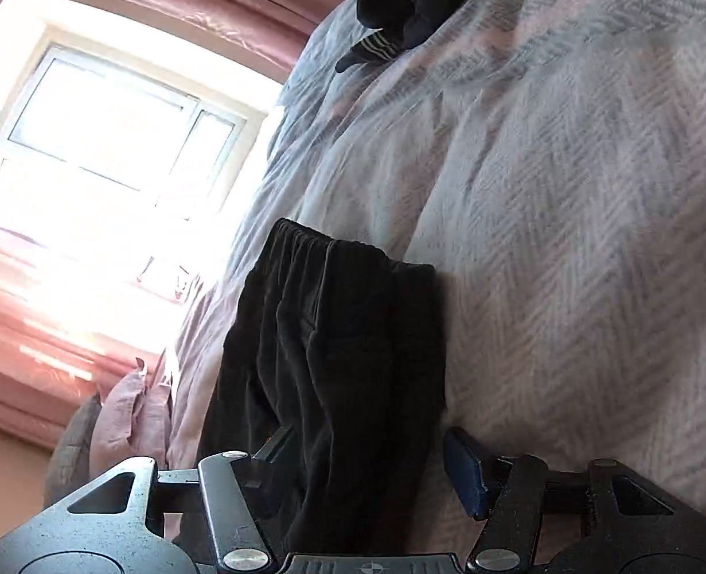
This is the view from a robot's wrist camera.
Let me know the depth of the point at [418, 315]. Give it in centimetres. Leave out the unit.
17.9
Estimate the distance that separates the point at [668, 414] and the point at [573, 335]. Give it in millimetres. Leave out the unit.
39
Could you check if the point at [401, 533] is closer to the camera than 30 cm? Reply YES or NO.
YES
